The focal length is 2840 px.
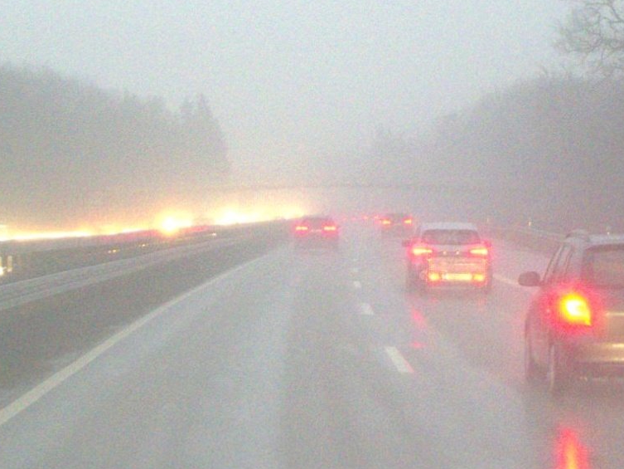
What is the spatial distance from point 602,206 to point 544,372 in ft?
4.74

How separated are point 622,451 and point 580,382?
675mm

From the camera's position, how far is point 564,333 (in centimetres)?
2353

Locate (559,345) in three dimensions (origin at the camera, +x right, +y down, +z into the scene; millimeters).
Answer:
(2052, 912, 23487)

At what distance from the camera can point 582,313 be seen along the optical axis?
77.1 feet

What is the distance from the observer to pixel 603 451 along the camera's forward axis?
23428mm

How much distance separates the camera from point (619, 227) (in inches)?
924

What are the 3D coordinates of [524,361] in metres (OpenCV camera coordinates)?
(1.75, 1.04, 23.47)

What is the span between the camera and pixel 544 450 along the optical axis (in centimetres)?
2351

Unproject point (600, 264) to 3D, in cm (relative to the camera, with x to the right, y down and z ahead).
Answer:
(237, 24, 2336)

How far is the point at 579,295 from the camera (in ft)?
76.7

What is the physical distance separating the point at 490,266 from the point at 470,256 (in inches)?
17.0

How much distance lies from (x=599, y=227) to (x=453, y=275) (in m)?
33.0

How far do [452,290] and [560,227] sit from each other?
108 ft

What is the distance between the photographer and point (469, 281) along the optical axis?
185ft

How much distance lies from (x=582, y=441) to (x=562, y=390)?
17.9 inches

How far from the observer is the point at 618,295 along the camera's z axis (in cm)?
2343

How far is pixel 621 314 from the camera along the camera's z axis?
76.6 feet
